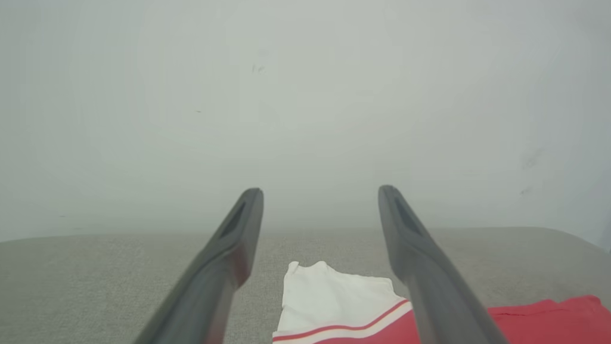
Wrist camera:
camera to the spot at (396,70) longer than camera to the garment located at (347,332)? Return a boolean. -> true
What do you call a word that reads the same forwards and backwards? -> A palindrome
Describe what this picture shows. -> Two dark gripper fingers reach over a grey surface toward a piece of white and red fabric, with a plain pale wall behind.
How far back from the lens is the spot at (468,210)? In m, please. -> I'd say 0.752 m.
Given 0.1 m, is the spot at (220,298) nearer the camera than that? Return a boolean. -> true
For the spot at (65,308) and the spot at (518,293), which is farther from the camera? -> I'd go with the spot at (518,293).
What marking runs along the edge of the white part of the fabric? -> A red stripe
